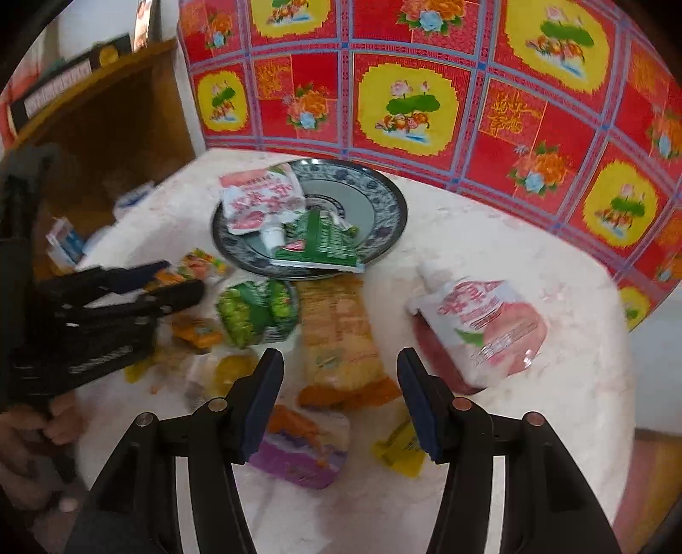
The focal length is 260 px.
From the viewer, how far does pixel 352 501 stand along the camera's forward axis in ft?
0.34

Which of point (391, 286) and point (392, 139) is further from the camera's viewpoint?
point (392, 139)

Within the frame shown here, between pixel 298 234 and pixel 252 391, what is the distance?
11.3 centimetres

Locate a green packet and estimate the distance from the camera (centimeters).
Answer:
(323, 245), 16.2 centimeters

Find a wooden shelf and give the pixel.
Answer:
(105, 127)

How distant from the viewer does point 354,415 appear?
133 millimetres

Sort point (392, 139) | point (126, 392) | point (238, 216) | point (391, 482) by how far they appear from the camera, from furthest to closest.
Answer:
point (392, 139) → point (238, 216) → point (126, 392) → point (391, 482)

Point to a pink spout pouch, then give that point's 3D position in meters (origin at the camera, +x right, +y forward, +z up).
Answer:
(255, 200), at (-0.069, 0.197, 0.068)

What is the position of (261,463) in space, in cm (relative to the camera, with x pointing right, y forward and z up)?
(-3.8, 10.2, -8.6)

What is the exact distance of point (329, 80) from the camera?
24.2 centimetres

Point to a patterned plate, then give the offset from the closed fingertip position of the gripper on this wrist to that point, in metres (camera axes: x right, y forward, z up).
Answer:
(383, 204), offset (0.039, 0.106, 0.112)

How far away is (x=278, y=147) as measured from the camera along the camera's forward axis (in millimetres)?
348

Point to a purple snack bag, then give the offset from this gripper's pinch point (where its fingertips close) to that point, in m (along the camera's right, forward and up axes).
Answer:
[301, 448], offset (-0.020, -0.021, -0.042)

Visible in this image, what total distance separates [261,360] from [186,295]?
3.08 inches

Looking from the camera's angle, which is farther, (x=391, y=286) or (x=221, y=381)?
(x=391, y=286)

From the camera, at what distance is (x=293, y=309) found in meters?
0.15

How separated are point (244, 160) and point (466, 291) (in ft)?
1.06

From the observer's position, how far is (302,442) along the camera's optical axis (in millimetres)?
110

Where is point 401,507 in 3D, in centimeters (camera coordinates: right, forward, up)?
(3.2, 9.9, -11.7)

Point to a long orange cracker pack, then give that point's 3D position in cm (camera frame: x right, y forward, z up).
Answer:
(341, 341), at (0.0, 13.3, -2.9)

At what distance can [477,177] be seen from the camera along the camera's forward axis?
0.26 metres

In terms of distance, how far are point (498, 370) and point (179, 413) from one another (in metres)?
0.19

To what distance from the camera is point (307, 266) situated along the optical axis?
0.16 meters
